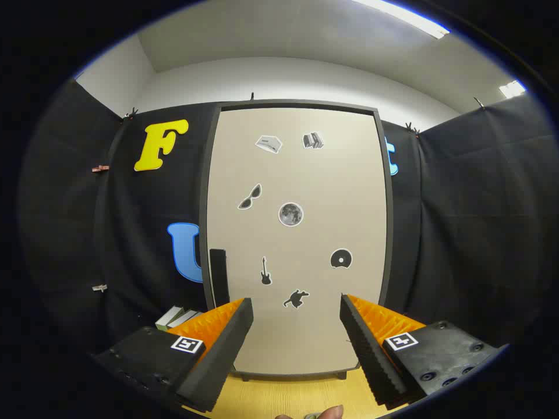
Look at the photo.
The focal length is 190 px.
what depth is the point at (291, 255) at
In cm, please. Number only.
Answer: 33.4
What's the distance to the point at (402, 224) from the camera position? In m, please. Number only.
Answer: 0.802
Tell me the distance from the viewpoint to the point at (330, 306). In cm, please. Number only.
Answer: 32.1
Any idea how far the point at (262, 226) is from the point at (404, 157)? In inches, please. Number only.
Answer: 36.5
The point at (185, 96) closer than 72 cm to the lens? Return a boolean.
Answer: false
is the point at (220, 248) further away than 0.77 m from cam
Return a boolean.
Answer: false
